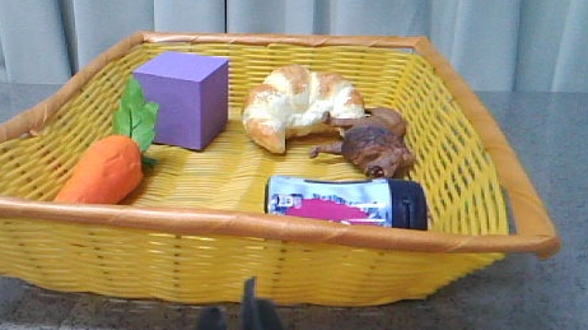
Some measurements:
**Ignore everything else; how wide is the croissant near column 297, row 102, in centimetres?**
6.1

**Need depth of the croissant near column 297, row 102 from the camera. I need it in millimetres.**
501

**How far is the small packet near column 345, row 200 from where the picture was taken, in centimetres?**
30.7

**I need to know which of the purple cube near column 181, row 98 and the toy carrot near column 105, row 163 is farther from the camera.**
purple cube

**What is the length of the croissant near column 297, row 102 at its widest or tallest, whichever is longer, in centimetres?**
9.4

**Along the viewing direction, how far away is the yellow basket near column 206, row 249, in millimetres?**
266

